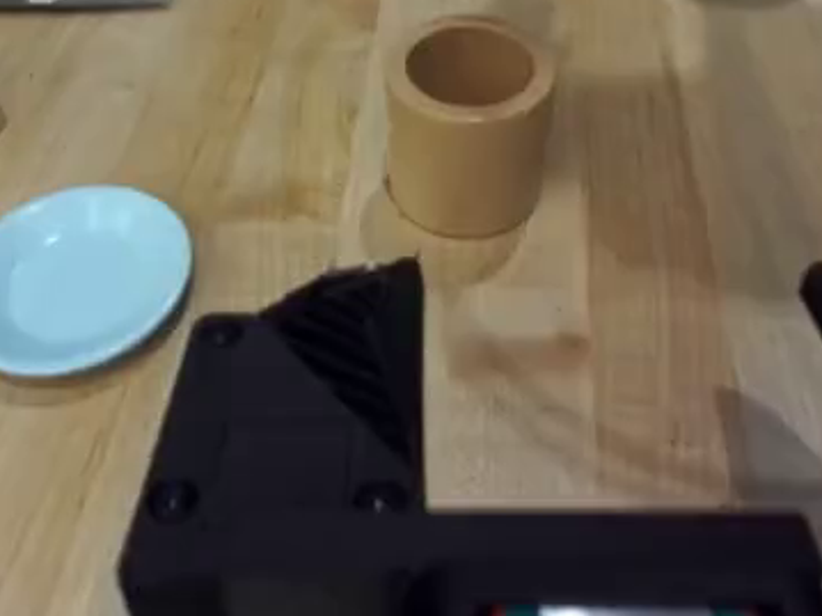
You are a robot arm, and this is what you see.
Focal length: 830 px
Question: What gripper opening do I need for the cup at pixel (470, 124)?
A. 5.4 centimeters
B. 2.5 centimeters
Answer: A. 5.4 centimeters

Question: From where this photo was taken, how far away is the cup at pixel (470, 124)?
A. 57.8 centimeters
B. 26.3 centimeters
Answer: B. 26.3 centimeters

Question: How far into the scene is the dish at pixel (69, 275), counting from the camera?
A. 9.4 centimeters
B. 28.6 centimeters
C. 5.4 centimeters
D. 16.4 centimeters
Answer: B. 28.6 centimeters

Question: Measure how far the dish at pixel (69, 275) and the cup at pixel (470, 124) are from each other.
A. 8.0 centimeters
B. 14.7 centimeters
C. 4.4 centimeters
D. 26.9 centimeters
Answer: B. 14.7 centimeters

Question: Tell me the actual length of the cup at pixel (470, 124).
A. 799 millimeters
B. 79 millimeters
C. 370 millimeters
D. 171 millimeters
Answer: B. 79 millimeters

